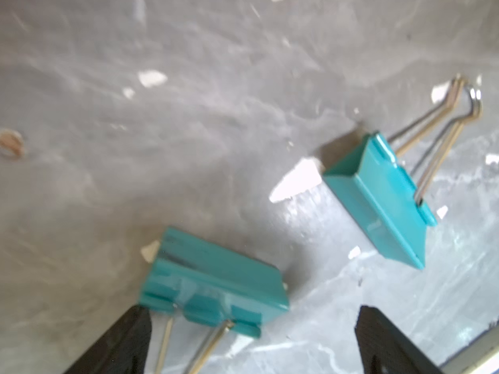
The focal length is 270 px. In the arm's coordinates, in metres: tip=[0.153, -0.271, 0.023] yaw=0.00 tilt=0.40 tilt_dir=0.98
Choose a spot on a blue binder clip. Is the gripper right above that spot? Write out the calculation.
Blue binder clip: at (373, 186)
Going straight down, the gripper lands at: (245, 311)
Gap right in the picture ≈ 0.049 m
Gap up in the picture ≈ 0.043 m
Picture right, in the arm's axes = (cos(yaw), sin(yaw)) = (cos(0.00), sin(0.00)) = (1.000, 0.000)
Picture up, in the arm's axes = (-sin(yaw), cos(yaw)) = (0.000, 1.000)
Move = gap right · picture right + gap up · picture up = 0.049 · (1.000, 0.000) + 0.043 · (0.000, 1.000) = (0.049, 0.043) m
Target = tip + move = (0.153, -0.271) + (0.049, 0.043) = (0.202, -0.228) m
Distance to move = √(0.049² + 0.043²) = 0.065 m
Lined up (within 0.02 m)? 0.065 ≥ 0.02, so no
